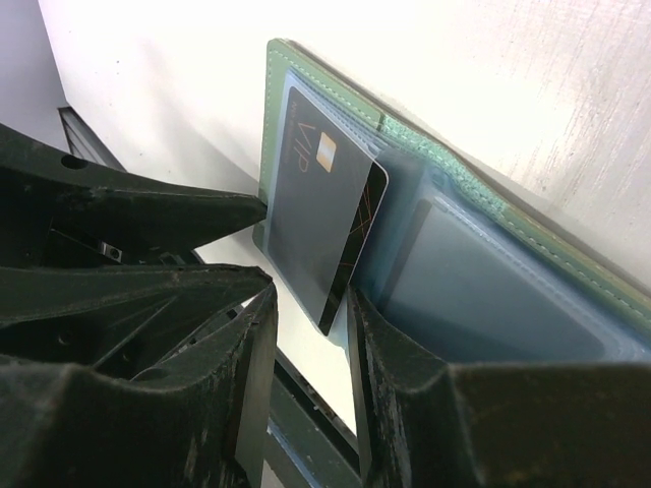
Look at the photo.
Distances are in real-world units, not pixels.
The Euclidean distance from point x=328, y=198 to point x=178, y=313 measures 0.08 metres.
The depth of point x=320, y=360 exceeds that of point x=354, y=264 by 0.07 metres.
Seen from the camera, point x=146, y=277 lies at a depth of 0.15 metres.
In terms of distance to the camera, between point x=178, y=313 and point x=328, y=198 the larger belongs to point x=178, y=313.
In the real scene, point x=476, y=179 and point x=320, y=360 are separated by 0.14 metres, point to point.
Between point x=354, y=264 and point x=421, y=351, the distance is 0.05 metres.
